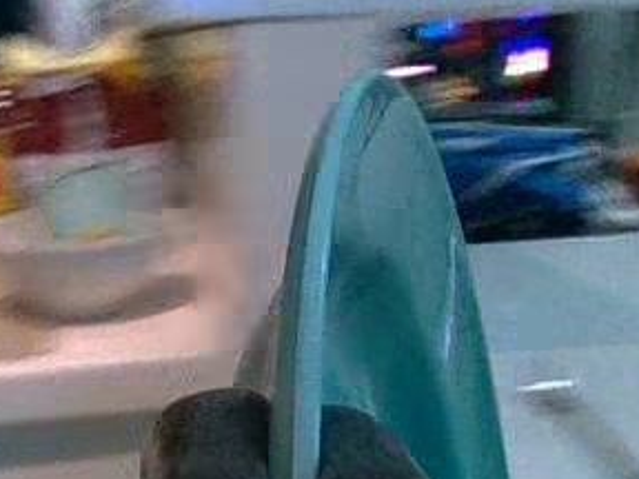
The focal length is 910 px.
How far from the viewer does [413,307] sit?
207 millimetres

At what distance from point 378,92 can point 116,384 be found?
1.375 ft

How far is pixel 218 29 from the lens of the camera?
1.742 feet

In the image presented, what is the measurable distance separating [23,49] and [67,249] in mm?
437

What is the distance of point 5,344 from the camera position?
0.571 metres

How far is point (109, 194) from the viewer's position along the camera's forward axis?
59.9 cm

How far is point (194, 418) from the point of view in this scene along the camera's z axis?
0.273ft

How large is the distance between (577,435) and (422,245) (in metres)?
0.438

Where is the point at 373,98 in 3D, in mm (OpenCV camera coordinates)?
(8, -22, 151)

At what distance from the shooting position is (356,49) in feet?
1.722

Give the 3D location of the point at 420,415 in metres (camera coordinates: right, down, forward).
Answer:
(0.023, 0.041, 0.212)

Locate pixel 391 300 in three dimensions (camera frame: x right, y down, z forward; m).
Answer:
(0.015, 0.014, 0.201)

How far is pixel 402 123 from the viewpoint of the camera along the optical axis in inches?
7.01

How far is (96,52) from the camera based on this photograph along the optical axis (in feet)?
3.051

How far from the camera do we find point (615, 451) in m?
0.579
